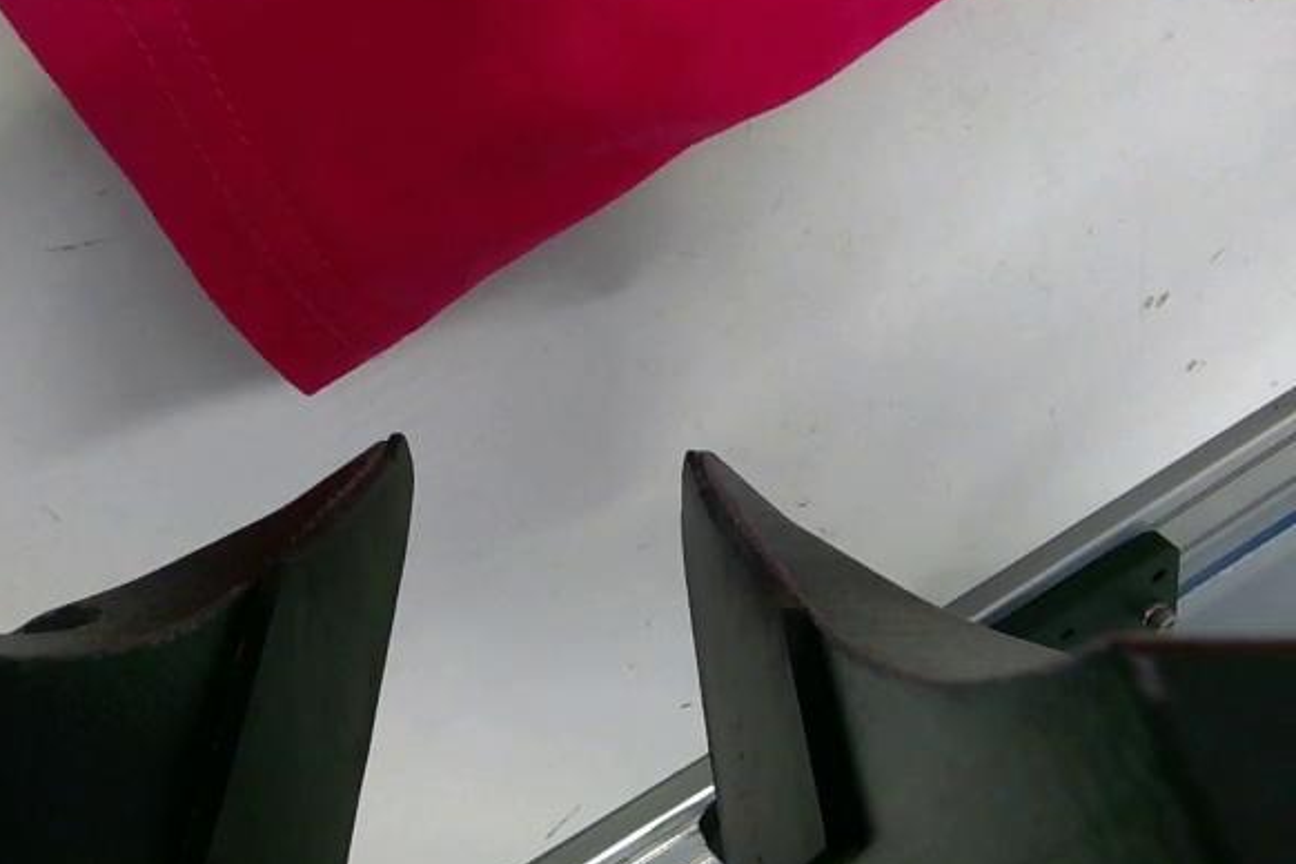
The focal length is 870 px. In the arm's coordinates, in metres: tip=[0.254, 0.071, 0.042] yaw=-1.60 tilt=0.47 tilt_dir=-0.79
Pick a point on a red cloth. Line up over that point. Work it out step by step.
Red cloth: at (368, 52)
Going straight down, the gripper lands at: (491, 356)
Error right in the image: about -0.019 m
Error up in the image: about 0.063 m
Image right, in the arm's axes = (cos(yaw), sin(yaw)) = (cos(-1.60), sin(-1.60)) = (-0.029, -1.000)
Image up, in the arm's axes = (-sin(yaw), cos(yaw)) = (1.000, -0.029)
Move = error right * image right + error up * image up = -0.019 * (-0.029, -1.000) + 0.063 * (1.000, -0.029) = (0.064, 0.017) m
Target = tip + move = (0.254, 0.071) + (0.064, 0.017) = (0.318, 0.088) m
Distance to move = sqrt(0.064^2 + 0.017^2) = 0.066 m
Lined up to begin with (within 0.02 m)? 0.066 >= 0.02, so no
